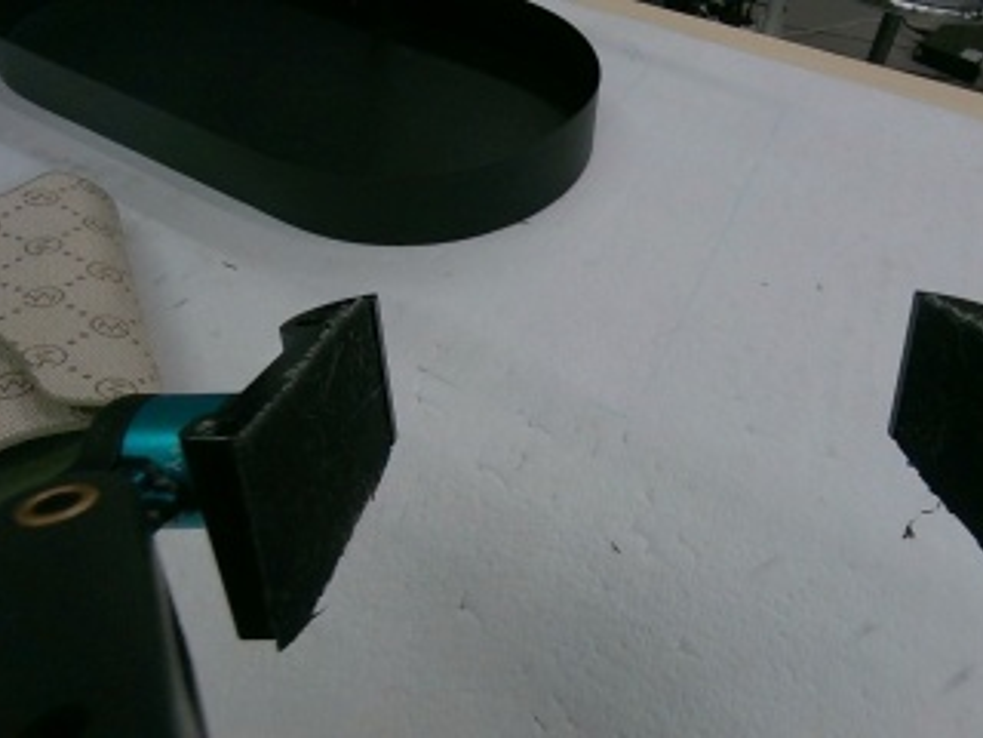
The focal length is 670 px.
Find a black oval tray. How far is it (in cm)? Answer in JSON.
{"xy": [388, 118], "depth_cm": 29.4}
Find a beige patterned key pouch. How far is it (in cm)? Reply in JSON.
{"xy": [44, 355], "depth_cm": 15.9}
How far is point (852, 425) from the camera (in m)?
0.201
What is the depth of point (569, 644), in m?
0.154
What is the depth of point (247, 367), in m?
0.200
